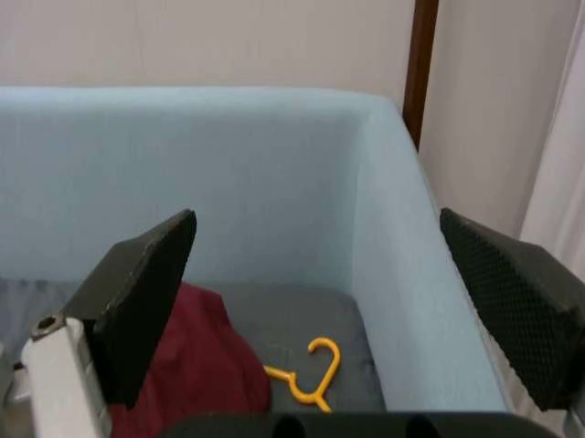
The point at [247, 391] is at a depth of 47 cm.
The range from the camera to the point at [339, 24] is 78 cm.
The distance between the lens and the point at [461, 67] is 81 cm.
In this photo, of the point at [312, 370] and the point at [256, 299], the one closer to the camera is the point at [312, 370].
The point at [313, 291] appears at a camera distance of 79 cm.
